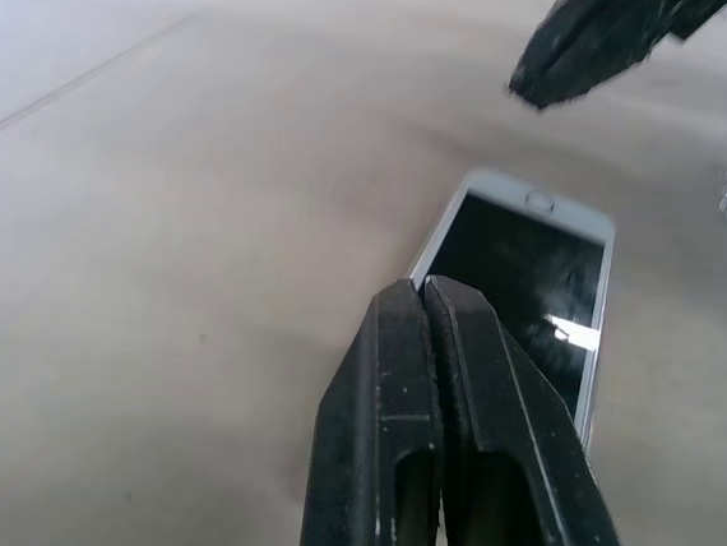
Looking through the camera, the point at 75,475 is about 11 centimetres away.
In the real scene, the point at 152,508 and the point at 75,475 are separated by 2 centimetres, point to point.
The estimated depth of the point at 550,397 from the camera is 6 centimetres.
